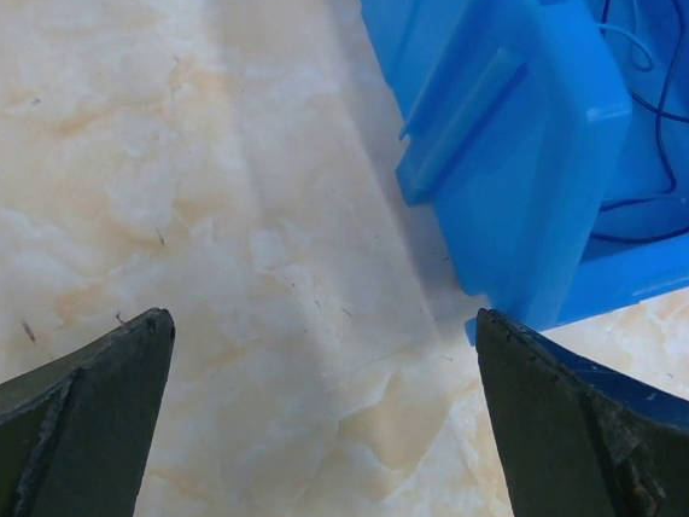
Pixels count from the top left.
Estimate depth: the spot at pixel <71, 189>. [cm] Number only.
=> 19.4
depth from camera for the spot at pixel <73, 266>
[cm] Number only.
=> 18.7
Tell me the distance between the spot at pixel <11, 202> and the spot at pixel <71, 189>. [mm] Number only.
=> 22
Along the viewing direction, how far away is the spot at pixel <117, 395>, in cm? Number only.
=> 10.8
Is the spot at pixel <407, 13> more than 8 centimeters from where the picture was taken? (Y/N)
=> Y
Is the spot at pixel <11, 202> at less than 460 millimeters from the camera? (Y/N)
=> Y
